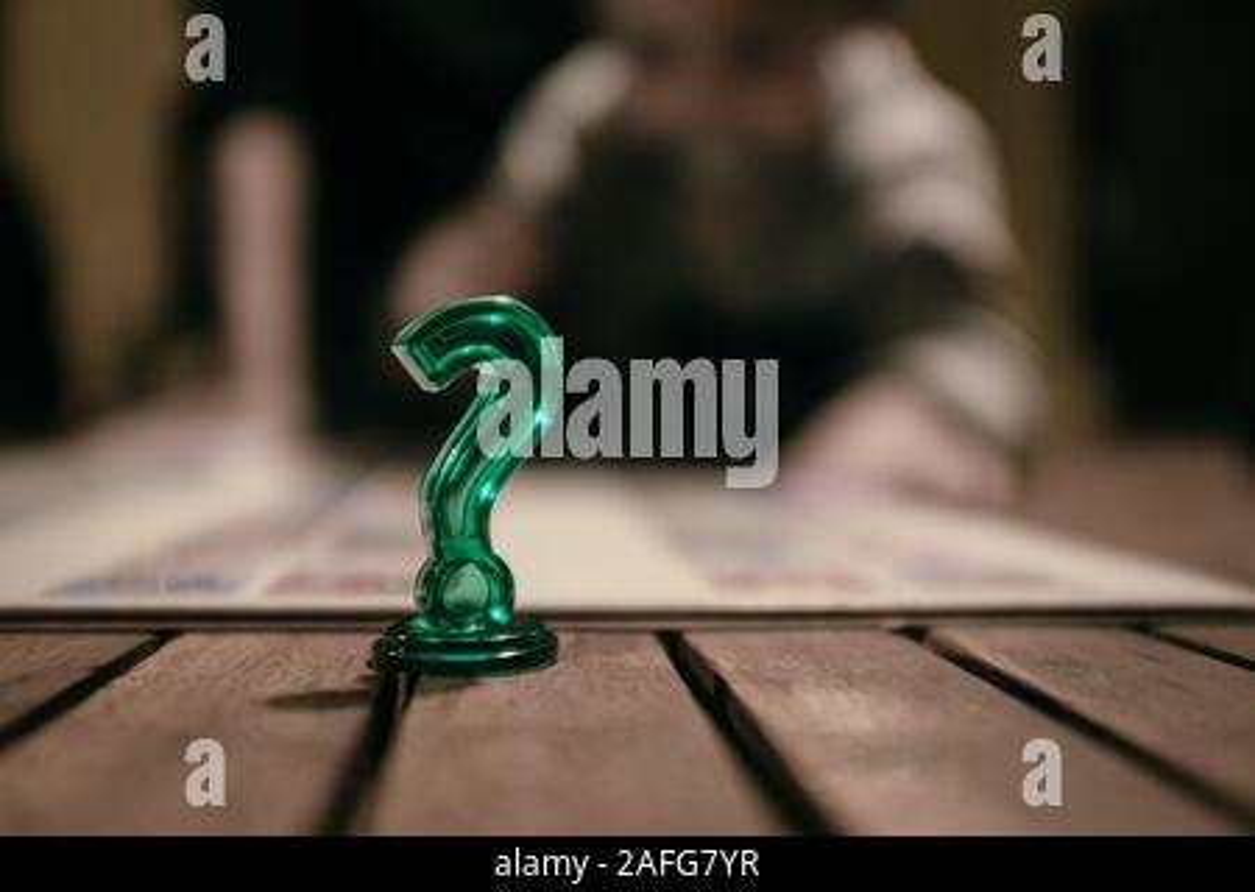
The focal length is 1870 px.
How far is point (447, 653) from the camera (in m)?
0.219
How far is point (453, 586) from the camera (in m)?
0.224
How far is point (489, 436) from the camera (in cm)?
22.2
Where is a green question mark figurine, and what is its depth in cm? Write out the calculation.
Pixel: (469, 497)
Edge pixels: (458, 673), (486, 299)
Span in the image = √((486 − 458)² + (673 − 299)²) = 375 px
True span ≈ 4.5 cm
Depth = focal length × true span ÷ span in the image = 1870 × 4.5 ÷ 375 = 22.4 cm
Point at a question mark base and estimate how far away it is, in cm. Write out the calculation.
Pixel: (464, 648)
Edge pixels: (372, 653), (556, 648)
Span in the image = √((556 − 372)² + (653 − 648)²) = 184 px
True span ≈ 2.2 cm
Depth = focal length × true span ÷ span in the image = 1870 × 2.2 ÷ 184 = 22.4 cm
